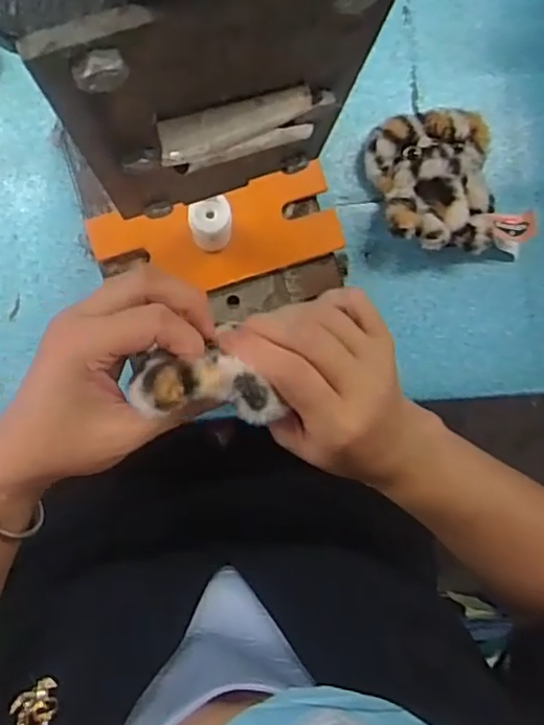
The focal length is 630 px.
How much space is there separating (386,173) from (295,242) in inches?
3.86

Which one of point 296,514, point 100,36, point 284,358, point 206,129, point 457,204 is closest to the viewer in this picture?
point 100,36

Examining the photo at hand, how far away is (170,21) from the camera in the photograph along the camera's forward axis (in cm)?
11.9

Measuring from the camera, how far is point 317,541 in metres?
0.512

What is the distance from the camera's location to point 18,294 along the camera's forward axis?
0.455m

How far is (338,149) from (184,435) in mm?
268

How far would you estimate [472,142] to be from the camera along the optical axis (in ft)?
1.509

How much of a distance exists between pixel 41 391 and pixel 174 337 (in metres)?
0.072

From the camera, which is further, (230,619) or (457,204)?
(457,204)

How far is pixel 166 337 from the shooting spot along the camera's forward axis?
0.301m

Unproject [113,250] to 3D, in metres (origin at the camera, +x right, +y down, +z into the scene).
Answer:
(-0.104, -0.074, 0.411)

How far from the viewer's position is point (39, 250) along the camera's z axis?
17.94 inches

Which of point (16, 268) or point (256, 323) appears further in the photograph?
point (16, 268)

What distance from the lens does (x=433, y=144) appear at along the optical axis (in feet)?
1.510

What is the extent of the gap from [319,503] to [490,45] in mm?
385

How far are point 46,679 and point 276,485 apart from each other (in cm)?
24.5

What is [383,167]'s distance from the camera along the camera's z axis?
45.9 cm

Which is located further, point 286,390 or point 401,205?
point 401,205

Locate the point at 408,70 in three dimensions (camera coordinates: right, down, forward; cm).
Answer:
(10.4, -22.3, 47.9)

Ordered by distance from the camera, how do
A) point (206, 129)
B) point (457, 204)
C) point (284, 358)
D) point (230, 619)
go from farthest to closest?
point (457, 204) > point (230, 619) > point (284, 358) > point (206, 129)

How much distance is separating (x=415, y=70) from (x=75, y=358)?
35.1 cm

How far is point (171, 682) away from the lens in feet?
1.009

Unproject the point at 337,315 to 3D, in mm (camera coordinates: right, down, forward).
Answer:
(34, -25, 330)
